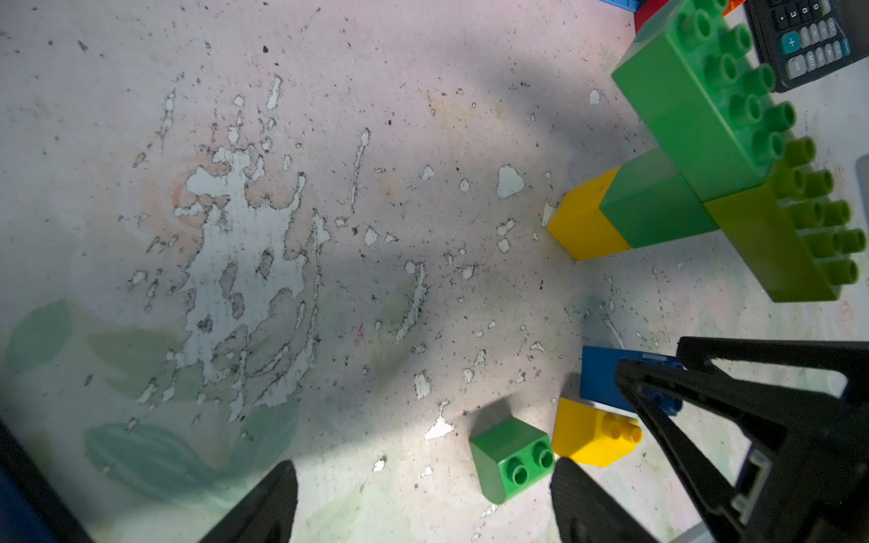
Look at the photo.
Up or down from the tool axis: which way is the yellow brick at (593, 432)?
Down.
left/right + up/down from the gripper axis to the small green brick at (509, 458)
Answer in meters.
0.041m to the right, then 0.043m down.
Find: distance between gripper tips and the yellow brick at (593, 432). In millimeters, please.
115mm.
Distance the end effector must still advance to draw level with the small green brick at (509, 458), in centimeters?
3.3cm.
